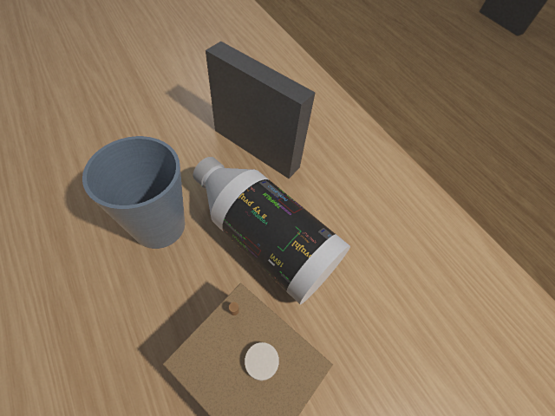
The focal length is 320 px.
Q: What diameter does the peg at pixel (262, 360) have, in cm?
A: 2 cm
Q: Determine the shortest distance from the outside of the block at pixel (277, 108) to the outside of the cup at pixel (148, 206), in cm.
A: 10 cm
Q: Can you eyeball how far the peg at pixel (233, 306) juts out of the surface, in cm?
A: 1 cm
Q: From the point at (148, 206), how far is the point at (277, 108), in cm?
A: 15 cm
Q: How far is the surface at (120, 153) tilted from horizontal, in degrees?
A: 83°
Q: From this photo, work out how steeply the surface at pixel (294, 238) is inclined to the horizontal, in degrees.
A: 14°
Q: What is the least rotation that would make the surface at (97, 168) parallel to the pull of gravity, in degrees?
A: 7°
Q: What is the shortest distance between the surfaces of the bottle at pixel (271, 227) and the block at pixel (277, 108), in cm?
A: 4 cm
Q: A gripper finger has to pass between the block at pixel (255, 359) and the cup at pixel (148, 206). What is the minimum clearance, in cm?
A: 8 cm
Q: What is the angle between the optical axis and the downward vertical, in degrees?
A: 33°
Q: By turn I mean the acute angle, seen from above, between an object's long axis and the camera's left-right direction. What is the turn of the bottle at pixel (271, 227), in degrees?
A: 44°
